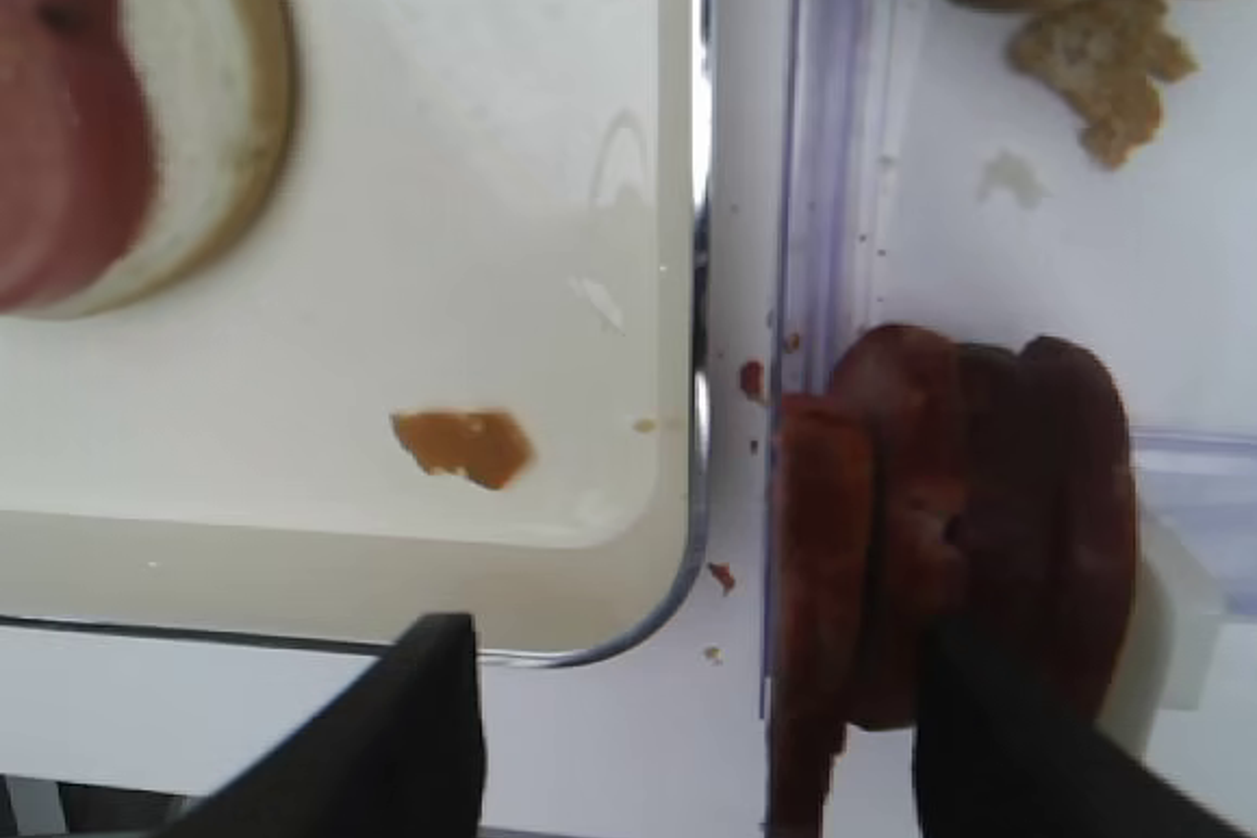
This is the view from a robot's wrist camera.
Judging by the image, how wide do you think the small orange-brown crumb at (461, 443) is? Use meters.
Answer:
about 0.013 meters
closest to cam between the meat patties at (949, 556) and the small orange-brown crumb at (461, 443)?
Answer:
the meat patties
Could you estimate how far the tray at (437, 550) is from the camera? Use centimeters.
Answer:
about 20.6 centimeters
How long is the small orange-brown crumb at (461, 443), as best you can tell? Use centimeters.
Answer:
about 2.4 centimeters
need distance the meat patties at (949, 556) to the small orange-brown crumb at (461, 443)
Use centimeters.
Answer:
about 10.0 centimeters
